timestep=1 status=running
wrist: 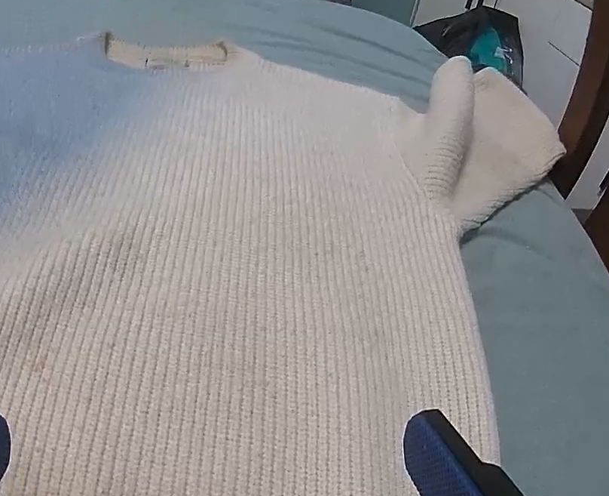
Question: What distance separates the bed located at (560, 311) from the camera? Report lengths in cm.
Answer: 36.1 cm

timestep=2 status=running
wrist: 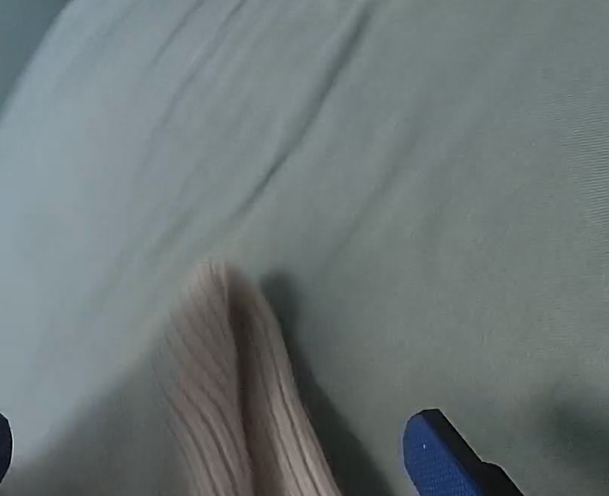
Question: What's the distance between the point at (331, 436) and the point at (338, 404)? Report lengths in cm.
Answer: 1.6 cm

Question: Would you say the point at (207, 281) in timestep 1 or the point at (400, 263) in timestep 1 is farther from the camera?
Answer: The point at (400, 263) in timestep 1

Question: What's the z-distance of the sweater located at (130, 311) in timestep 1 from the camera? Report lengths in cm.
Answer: 23.6 cm

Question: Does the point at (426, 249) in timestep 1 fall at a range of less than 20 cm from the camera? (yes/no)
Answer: No

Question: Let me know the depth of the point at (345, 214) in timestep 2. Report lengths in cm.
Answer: 25.3 cm

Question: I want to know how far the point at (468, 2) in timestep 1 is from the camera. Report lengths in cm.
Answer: 135.6 cm

